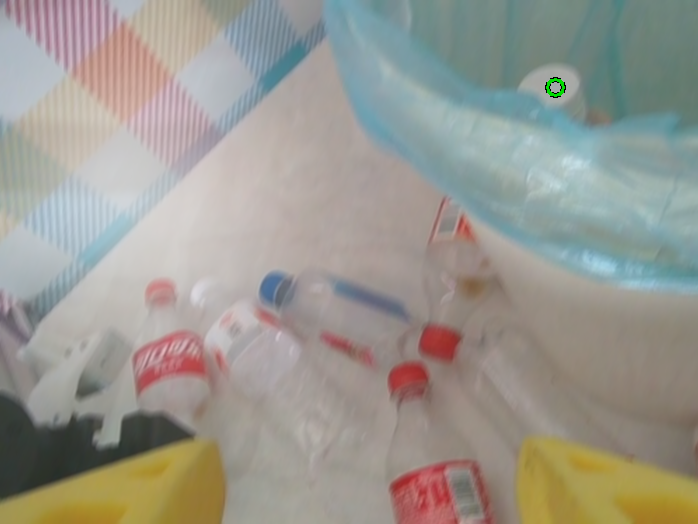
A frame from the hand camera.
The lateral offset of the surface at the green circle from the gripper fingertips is 9.1 centimetres right.
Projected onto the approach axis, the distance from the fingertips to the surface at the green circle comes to 20.2 centimetres.
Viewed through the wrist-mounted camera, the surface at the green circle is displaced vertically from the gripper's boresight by 3.1 centimetres up.
